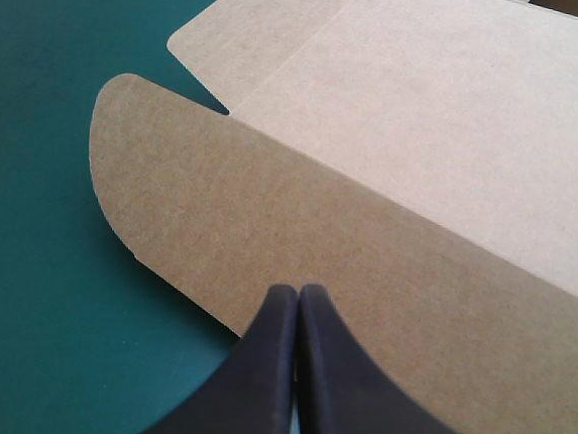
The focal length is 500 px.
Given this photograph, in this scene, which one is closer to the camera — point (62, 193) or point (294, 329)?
point (294, 329)

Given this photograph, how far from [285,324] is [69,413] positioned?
210 millimetres

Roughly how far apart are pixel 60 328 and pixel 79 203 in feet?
0.301

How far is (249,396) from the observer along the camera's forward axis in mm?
75

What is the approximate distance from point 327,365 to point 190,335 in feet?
0.690

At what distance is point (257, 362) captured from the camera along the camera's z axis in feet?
0.279

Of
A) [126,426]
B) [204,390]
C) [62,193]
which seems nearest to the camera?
[204,390]

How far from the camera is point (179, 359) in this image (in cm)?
27.4

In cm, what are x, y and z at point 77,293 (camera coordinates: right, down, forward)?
(-12.6, 4.5, 30.3)

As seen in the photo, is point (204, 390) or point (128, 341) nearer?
point (204, 390)

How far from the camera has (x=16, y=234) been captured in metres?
0.330

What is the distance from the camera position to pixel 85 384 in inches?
10.57

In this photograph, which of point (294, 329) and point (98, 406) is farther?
point (98, 406)

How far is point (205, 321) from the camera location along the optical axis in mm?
287

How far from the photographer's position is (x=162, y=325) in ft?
0.942

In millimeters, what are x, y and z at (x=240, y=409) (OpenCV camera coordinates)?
(-7, 27, 72)

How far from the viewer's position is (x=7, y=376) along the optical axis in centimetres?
27.2

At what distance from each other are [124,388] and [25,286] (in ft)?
0.316

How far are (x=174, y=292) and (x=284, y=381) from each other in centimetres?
22.9

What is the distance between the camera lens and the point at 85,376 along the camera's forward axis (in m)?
0.271

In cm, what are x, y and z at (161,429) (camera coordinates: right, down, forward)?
(-1.6, 2.7, 6.6)

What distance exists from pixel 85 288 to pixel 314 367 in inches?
10.02

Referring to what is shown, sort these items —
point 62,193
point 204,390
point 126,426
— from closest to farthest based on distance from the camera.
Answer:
point 204,390
point 126,426
point 62,193
